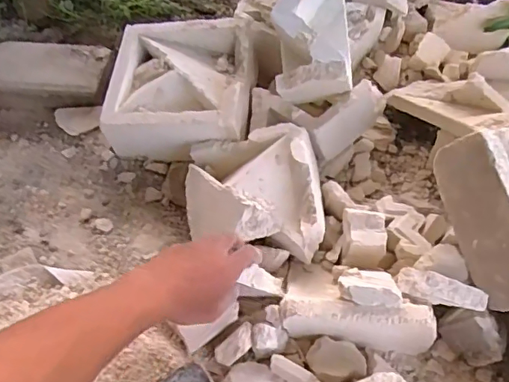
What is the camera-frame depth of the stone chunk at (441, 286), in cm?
60.6
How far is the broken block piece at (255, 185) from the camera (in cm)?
68.7
